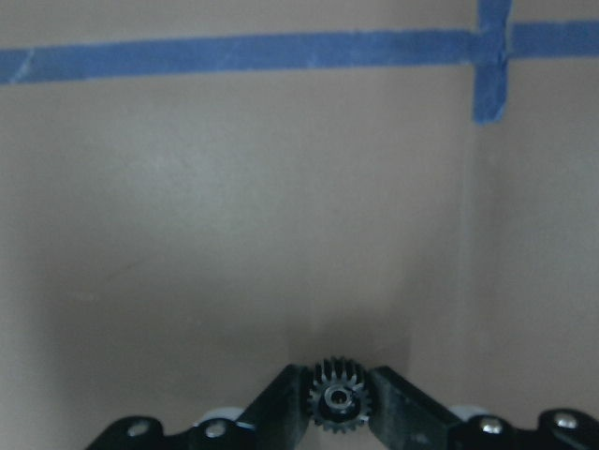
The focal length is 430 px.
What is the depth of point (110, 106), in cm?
13.3
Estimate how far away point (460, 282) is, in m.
0.140
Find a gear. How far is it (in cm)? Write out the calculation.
Pixel: (340, 402)
Opposite edges: (309, 395), (368, 395)
Apparent span = 368 - 309 = 59 px
Physical span: about 1.8 cm
Distance = focal length * physical span / apparent span = 430 * 1.8 / 59 = 13.1 cm
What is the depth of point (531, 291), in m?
0.140
